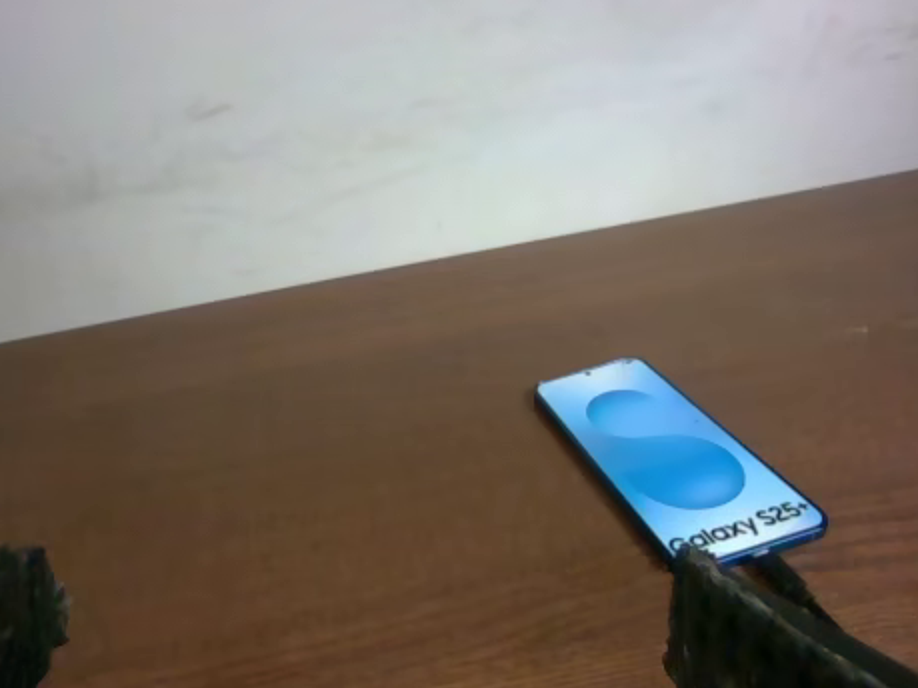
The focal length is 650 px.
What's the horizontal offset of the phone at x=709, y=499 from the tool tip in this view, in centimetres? right: 16.0
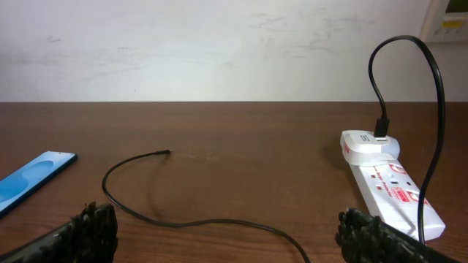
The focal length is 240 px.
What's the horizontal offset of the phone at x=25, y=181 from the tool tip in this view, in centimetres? left: 33.4
